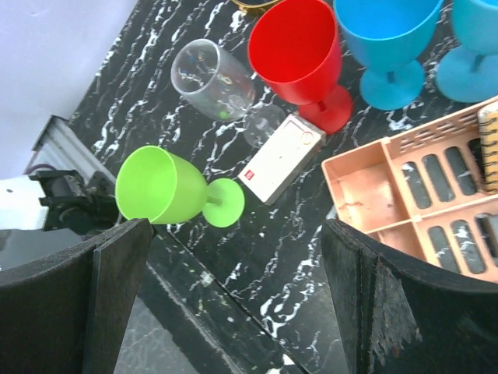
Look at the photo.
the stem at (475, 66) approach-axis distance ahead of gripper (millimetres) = 236
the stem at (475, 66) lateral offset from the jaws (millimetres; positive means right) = 265
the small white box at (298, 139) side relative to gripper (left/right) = right
